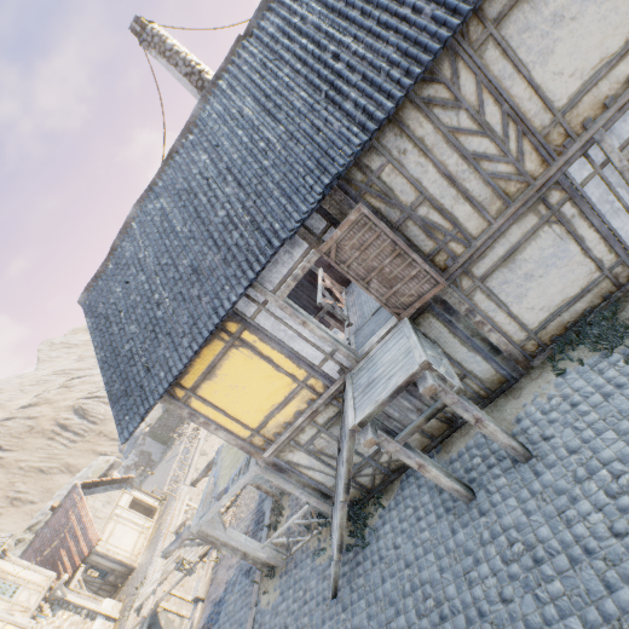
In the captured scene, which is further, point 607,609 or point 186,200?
point 186,200

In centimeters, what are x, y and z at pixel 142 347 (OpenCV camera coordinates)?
(-383, 78, 886)

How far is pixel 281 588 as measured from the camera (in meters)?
10.5

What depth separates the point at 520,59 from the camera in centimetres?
614

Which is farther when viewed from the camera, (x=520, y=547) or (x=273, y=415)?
(x=273, y=415)

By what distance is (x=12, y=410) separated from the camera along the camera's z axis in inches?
3190

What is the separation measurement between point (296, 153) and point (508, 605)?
8085 millimetres

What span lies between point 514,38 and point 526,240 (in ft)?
10.4

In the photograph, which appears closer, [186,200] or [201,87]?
[186,200]

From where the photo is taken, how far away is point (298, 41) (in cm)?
755

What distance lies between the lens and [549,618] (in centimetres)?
499

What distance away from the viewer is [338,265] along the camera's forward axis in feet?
24.1

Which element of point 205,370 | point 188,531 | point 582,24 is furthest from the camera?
point 188,531

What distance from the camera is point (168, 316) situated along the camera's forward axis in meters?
8.43

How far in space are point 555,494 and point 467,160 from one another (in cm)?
584

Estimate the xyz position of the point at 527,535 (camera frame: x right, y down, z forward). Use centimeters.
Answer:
(354, 367, 597)

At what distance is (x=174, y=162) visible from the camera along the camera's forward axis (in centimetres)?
952

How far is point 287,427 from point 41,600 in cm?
2062

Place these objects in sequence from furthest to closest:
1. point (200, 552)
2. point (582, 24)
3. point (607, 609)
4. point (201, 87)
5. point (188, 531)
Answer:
point (200, 552) → point (201, 87) → point (188, 531) → point (582, 24) → point (607, 609)

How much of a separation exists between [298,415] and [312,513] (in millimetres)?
4797

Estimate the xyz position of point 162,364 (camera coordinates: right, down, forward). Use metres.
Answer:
(-3.11, 1.07, 8.12)

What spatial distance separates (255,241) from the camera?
7.18 m

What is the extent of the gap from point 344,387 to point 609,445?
4.82 m
